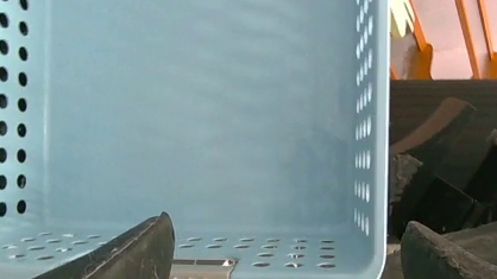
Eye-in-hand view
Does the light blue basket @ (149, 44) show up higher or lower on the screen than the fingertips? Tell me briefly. The light blue basket @ (149, 44) is higher in the photo.
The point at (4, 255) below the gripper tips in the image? Yes.
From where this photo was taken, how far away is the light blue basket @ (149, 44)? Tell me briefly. Roughly 27.9 centimeters from the viewpoint.
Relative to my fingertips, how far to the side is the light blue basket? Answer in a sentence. That's 8.4 centimeters to the left.
